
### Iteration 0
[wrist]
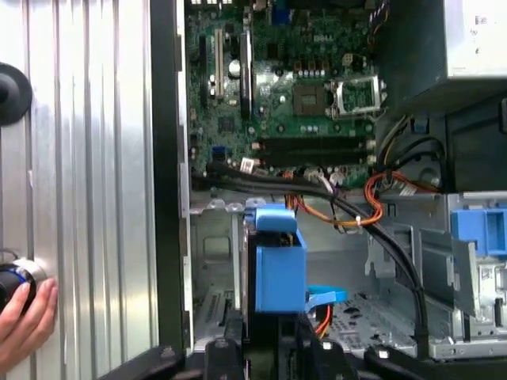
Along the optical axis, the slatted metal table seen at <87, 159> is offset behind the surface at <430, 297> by eleven centimetres.

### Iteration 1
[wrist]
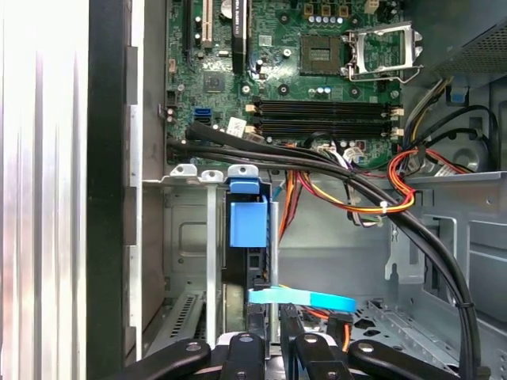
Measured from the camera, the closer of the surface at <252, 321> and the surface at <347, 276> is the surface at <252, 321>.
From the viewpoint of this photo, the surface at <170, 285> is thirty-three centimetres away.
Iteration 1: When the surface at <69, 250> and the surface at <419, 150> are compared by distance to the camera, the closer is the surface at <419, 150>.

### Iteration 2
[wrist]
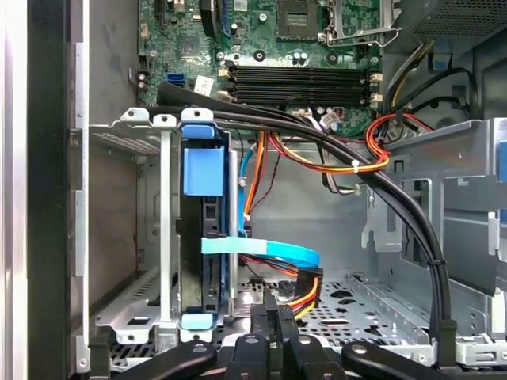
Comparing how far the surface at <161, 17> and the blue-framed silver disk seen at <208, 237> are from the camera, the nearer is the blue-framed silver disk seen at <208, 237>.
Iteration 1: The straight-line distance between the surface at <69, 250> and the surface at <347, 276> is thirty centimetres.
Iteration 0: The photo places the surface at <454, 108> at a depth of thirty-eight centimetres.
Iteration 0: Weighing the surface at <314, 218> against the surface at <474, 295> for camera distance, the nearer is the surface at <474, 295>.
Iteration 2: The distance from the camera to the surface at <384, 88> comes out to thirty-three centimetres.
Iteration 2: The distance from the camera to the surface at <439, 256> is twenty centimetres.
